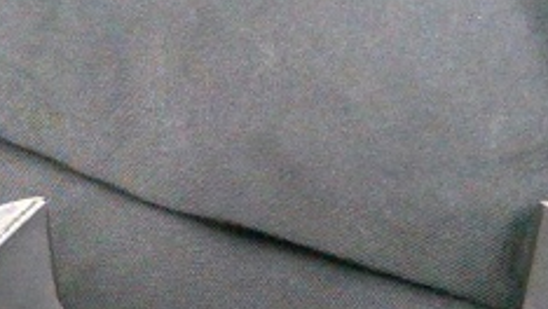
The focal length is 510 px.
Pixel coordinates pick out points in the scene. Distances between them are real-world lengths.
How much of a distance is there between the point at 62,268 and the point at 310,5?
0.084 meters

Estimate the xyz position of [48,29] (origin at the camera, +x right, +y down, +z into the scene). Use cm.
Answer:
(-5.4, -3.0, 12.0)

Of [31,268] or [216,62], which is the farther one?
[216,62]

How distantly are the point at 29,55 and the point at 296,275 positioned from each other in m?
0.078

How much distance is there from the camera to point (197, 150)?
102 mm

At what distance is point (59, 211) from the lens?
0.318 feet

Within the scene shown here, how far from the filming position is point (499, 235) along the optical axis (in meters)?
0.094

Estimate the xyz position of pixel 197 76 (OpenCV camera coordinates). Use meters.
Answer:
(-0.017, -0.017, 0.114)

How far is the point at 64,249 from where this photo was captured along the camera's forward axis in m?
0.093

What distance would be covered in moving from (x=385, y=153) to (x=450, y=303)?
0.102ft

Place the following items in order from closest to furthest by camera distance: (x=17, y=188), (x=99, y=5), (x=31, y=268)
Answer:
1. (x=31, y=268)
2. (x=17, y=188)
3. (x=99, y=5)

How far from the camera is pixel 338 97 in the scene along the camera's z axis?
0.112 meters

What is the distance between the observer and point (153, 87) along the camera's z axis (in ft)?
0.366

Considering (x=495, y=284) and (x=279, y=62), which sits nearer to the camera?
(x=495, y=284)

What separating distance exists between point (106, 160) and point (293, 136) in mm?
38

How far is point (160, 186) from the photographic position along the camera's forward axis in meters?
0.099

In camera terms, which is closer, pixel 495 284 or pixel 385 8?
pixel 495 284

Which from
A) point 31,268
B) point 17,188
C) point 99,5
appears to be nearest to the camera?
point 31,268

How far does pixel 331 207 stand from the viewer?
0.098 m

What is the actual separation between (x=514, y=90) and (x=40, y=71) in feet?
0.342

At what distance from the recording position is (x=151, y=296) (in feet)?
0.291

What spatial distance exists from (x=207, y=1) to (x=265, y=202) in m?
0.059

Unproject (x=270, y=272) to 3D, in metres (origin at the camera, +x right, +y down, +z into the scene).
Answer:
(-0.001, 0.022, 0.094)
